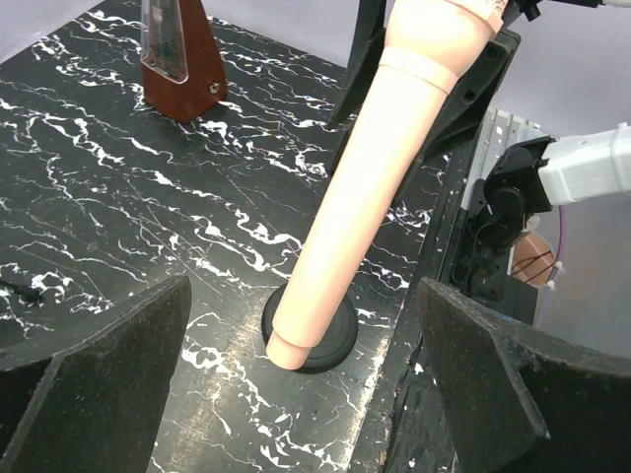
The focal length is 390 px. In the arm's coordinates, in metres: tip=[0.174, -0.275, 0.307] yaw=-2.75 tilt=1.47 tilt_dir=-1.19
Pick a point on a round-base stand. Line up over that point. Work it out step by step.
Round-base stand: pixel (336, 345)
Spot straight below the gripper: (282, 356)
Offset right in the image ~ 0.075 m
Offset up in the image ~ 0.076 m
Image right, in the arm's axes = (cos(yaw), sin(yaw)) = (cos(-2.75), sin(-2.75)) = (-0.924, -0.382)
Image up, in the arm's axes = (-sin(yaw), cos(yaw)) = (0.382, -0.924)
Move = offset right * image right + offset up * image up = 0.075 * (-0.924, -0.382) + 0.076 * (0.382, -0.924) = (-0.040, -0.099) m
New position = tip + move = (0.174, -0.275) + (-0.040, -0.099) = (0.134, -0.374) m
Distance to move = sqrt((-0.040)**2 + (-0.099)**2) = 0.107 m
Lined up before moving (within 0.02 m)? 0.107 >= 0.02, so no
